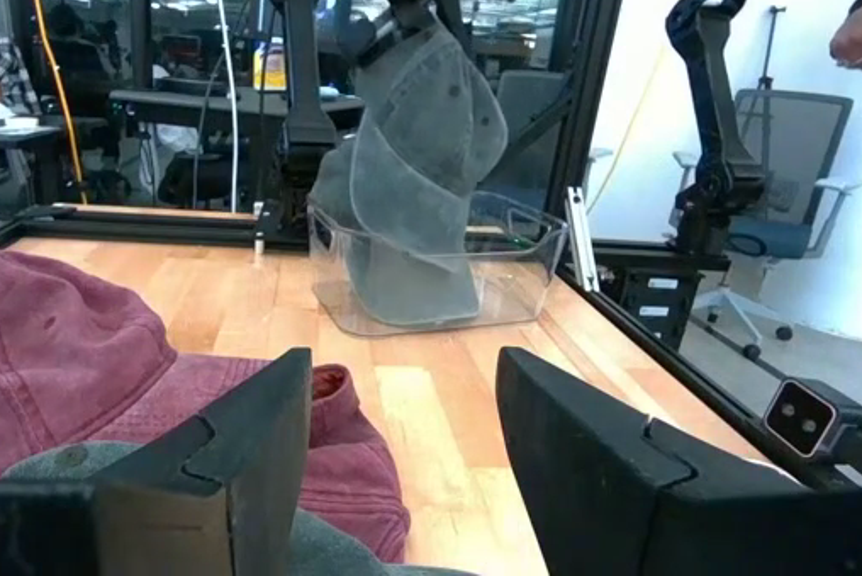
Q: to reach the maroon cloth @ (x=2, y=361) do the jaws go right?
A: no
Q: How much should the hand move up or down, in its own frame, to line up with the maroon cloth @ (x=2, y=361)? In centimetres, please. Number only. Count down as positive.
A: 7.4
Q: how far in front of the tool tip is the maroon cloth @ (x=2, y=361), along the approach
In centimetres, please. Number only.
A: 14.0
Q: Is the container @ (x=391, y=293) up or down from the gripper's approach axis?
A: down
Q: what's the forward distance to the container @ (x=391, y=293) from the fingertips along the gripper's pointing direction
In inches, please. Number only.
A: 15.6
